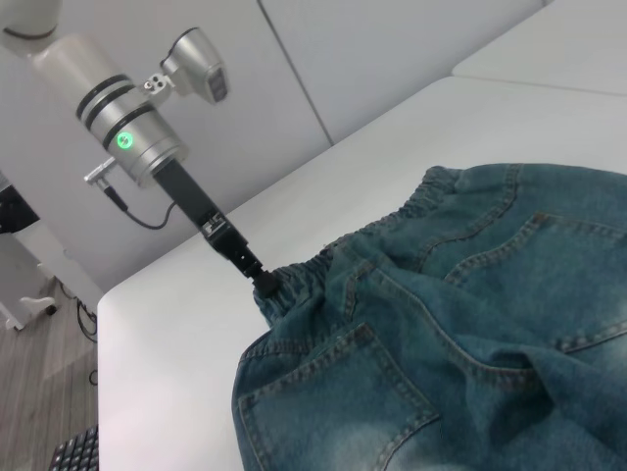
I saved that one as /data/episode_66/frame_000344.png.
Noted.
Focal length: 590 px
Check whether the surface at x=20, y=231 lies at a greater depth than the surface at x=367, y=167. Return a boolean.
True
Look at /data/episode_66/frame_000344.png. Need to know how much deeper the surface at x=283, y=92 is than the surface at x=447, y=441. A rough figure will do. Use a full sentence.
The front-to-back separation from the surface at x=447, y=441 back to the surface at x=283, y=92 is 470 mm.
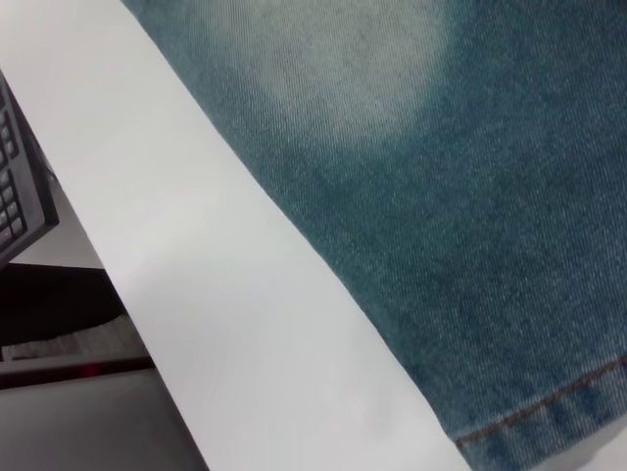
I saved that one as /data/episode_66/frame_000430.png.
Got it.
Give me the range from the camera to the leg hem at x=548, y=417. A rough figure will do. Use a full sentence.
Seen from the camera, the leg hem at x=548, y=417 lies at a depth of 185 mm.
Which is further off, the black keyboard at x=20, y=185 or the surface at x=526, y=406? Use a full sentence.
Of the two, the black keyboard at x=20, y=185 and the surface at x=526, y=406, the farther is the black keyboard at x=20, y=185.
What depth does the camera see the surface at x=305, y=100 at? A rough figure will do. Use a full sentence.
The surface at x=305, y=100 lies at roughly 242 mm from the camera.
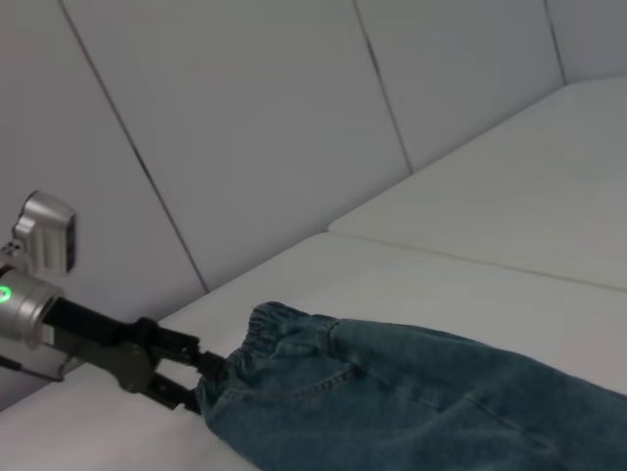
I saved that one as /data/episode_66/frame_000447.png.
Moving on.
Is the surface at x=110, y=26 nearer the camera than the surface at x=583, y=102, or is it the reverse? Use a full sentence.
Comparing the surface at x=110, y=26 and the surface at x=583, y=102, the smaller distance from the camera belongs to the surface at x=110, y=26.
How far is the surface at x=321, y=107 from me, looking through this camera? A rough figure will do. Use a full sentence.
From where the picture was taken, the surface at x=321, y=107 is about 850 mm away.
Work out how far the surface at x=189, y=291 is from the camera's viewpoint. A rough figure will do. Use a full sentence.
Seen from the camera, the surface at x=189, y=291 lies at a depth of 814 mm.
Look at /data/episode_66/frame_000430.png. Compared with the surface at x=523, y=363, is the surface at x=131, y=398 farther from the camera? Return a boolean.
True
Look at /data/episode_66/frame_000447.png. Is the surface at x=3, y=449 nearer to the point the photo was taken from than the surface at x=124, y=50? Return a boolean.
True
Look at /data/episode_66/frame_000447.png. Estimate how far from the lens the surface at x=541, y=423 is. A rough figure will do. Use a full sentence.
The image puts the surface at x=541, y=423 at a depth of 362 mm.
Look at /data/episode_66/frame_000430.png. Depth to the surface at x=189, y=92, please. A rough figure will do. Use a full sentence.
The estimated depth of the surface at x=189, y=92 from the camera is 268 mm.
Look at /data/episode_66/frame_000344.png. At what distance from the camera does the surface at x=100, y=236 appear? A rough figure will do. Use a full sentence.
The range from the camera to the surface at x=100, y=236 is 808 mm.
